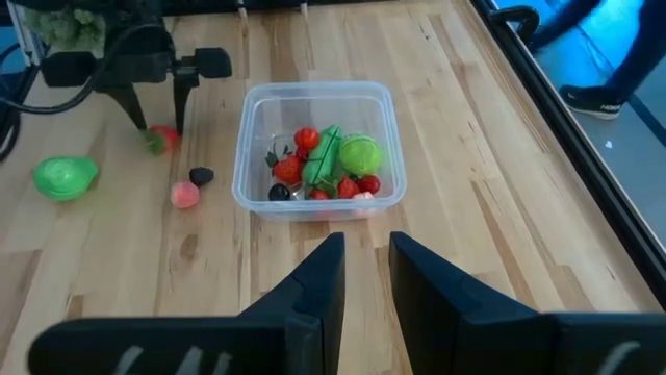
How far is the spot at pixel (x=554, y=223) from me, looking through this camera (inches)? 15.1 inches
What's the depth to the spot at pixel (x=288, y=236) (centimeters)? 37.1 centimeters
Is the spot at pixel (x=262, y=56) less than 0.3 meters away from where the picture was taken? no
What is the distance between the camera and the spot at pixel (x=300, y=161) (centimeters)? 39.6 centimeters
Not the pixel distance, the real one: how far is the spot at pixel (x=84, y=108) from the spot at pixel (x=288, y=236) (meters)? 0.358 meters
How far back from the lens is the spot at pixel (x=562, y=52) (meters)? 1.947 meters
